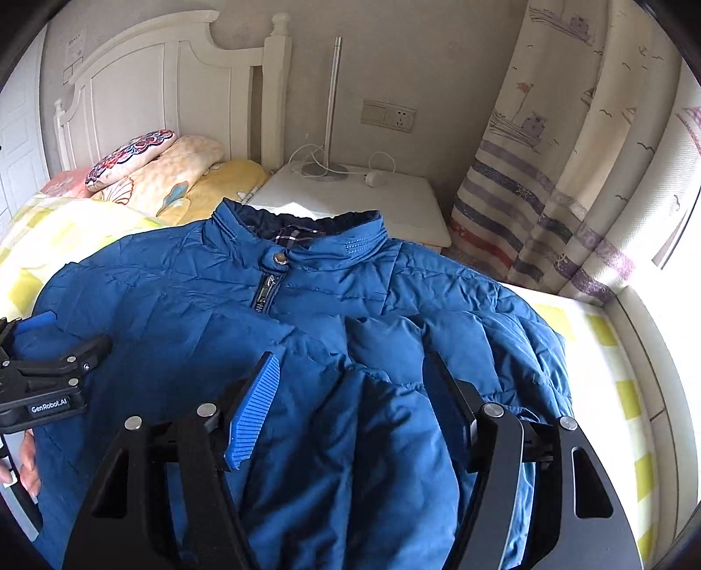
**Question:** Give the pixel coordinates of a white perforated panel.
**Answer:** Can't see any white perforated panel.

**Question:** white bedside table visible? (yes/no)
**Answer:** Yes.

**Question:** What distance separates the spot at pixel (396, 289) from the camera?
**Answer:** 8.4 inches.

